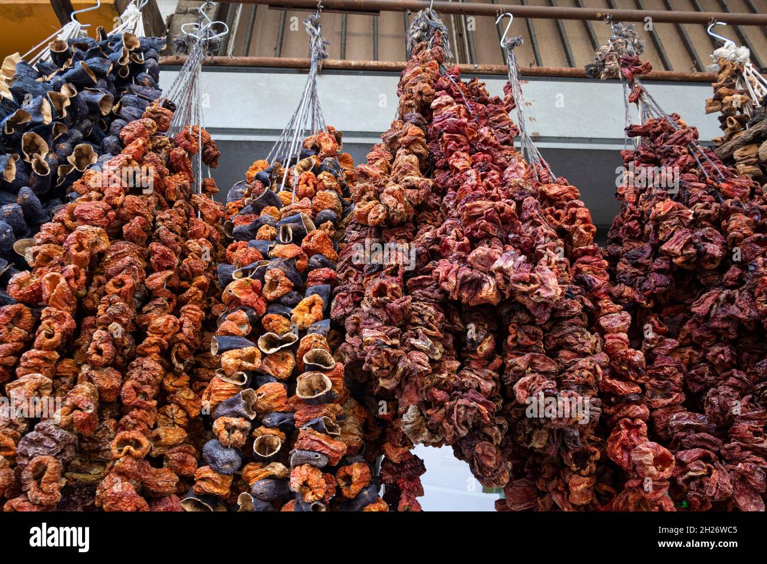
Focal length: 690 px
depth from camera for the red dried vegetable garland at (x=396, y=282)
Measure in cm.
117.3 centimetres.
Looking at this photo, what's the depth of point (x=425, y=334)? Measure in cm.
112.8 centimetres.
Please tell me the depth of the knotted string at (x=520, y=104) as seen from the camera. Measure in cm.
160.6 centimetres.
